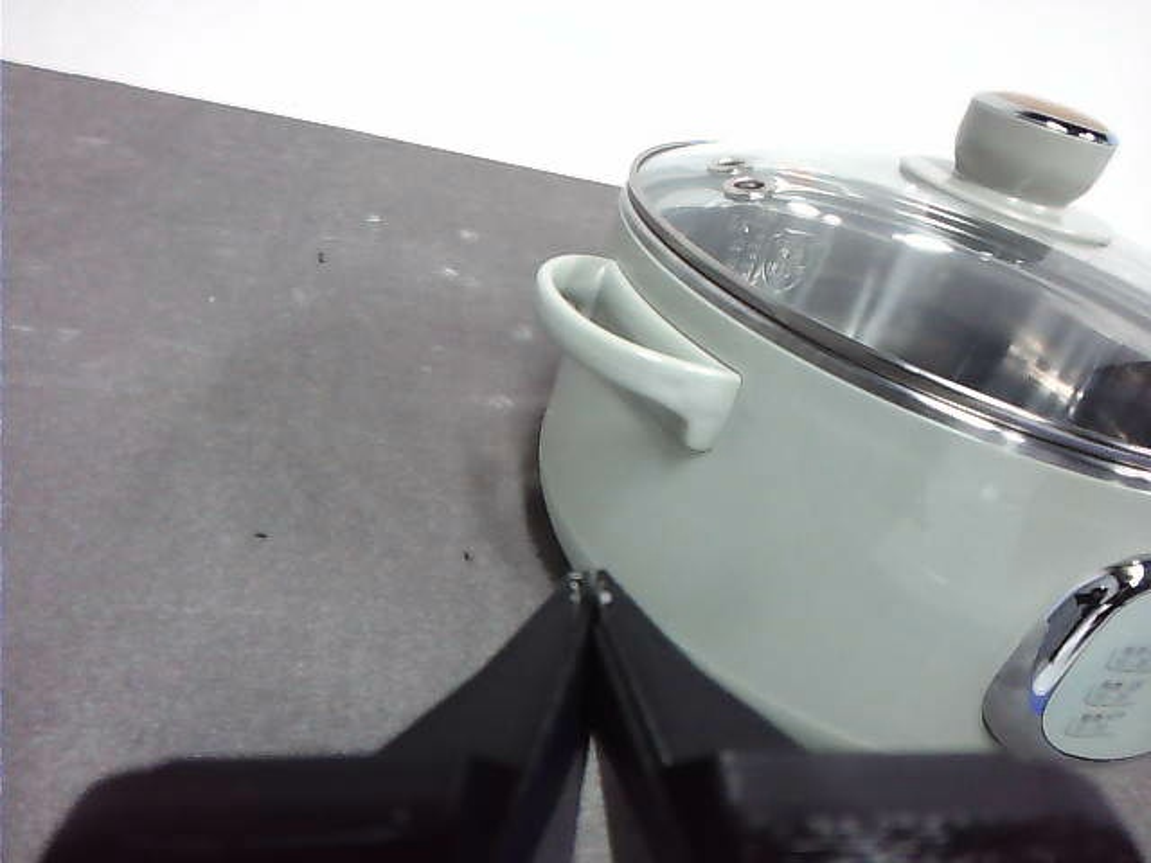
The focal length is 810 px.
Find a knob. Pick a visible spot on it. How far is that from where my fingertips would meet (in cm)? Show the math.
Where the fingertips would meet: at (588, 597), depth ≈ 13.3 cm
Knob: at (1036, 151), depth ≈ 24.3 cm
Ahead = object depth − fingertip depth = 24.3 − 13.3 = 11.0 cm
Right of the fingertips ≈ 13.3 cm
Down from the fingertips ≈ -11.0 cm
Straight-line distance = √(ahead² + right² + down²) = √(11.0² + 13.3² + (-11.0)²) = 20.5 cm
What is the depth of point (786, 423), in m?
0.20
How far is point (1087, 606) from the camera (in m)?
0.20
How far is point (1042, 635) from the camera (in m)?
0.20
